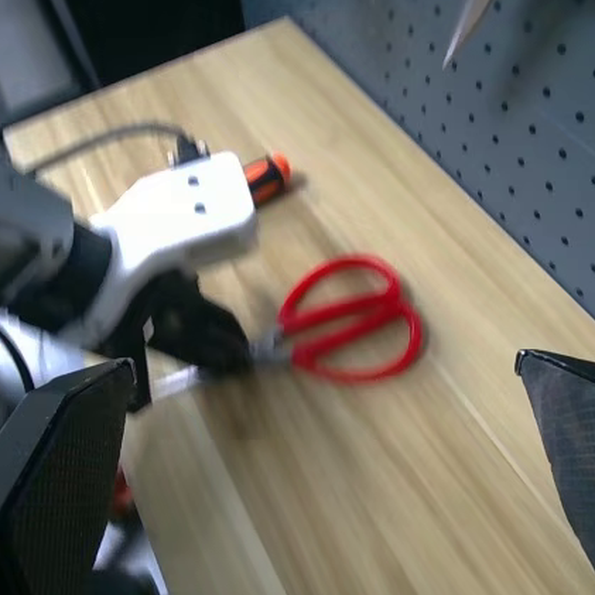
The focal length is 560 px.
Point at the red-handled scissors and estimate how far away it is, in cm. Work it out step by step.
Position in the image: (376, 308)
Endpoints: (285, 302), (422, 335)
Apparent size = √((422 − 285)² + (335 − 302)²) = 141 px
Real size ≈ 8.9 cm
Depth = focal length × real size ÷ apparent size = 560 × 8.9 ÷ 141 = 35.3 cm
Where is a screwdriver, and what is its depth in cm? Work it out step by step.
Position in the image: (270, 171)
Endpoints: (260, 158), (276, 194)
Apparent size = √((276 − 260)² + (194 − 158)²) = 39 px
Real size ≈ 2.9 cm
Depth = focal length × real size ÷ apparent size = 560 × 2.9 ÷ 39 = 41.6 cm
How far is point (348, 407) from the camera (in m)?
0.328
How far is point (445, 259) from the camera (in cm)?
37.4
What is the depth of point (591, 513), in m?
0.082
